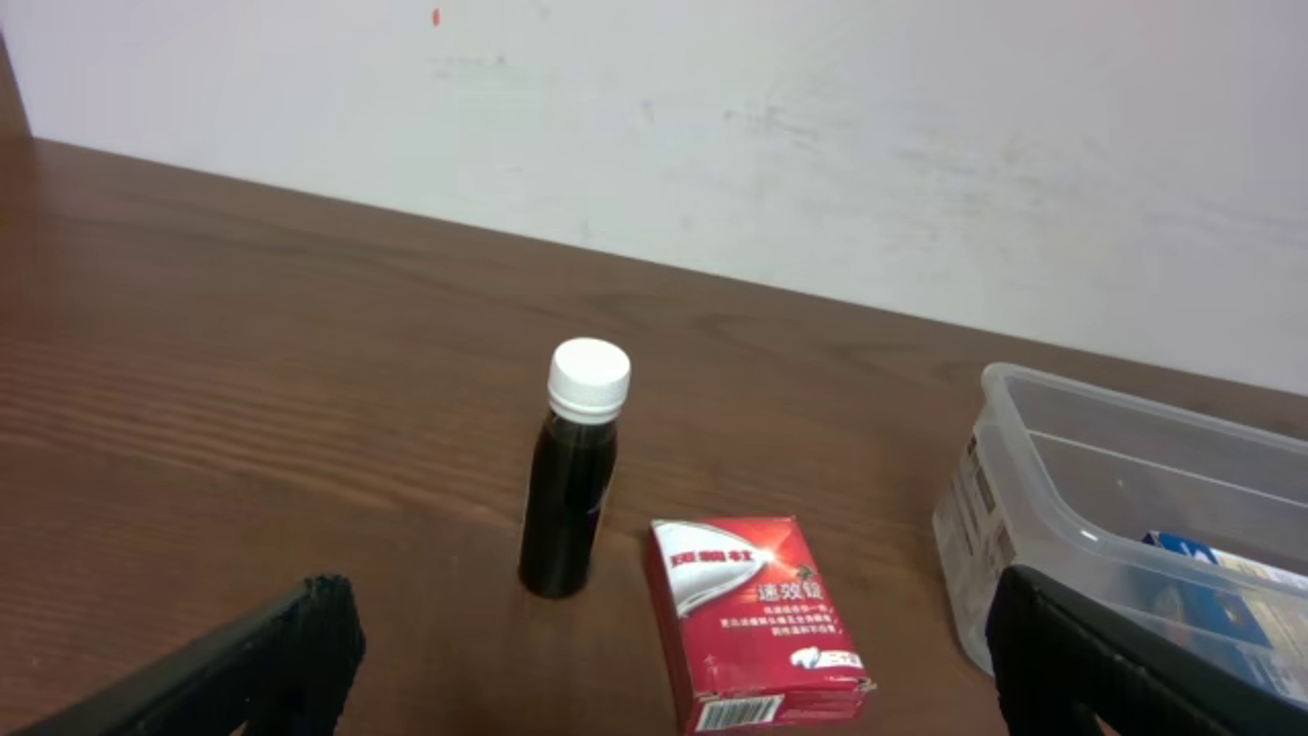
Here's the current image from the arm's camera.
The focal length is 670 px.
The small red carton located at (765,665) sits 244 mm from the camera.
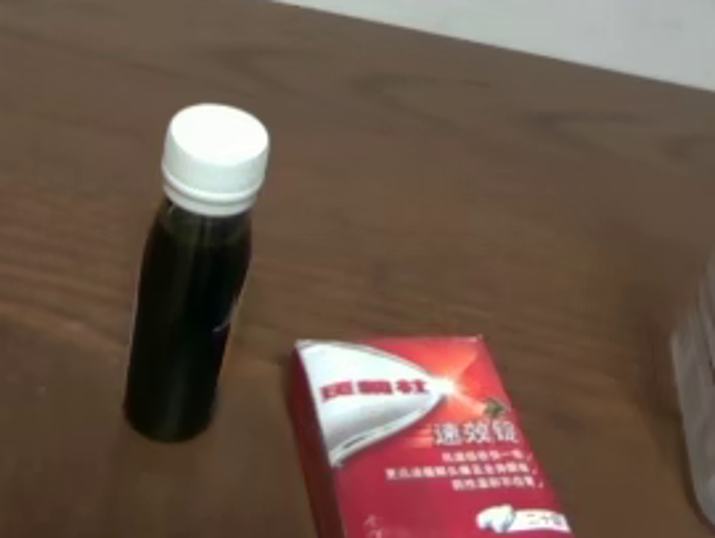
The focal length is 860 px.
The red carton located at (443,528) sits 244 mm from the camera.
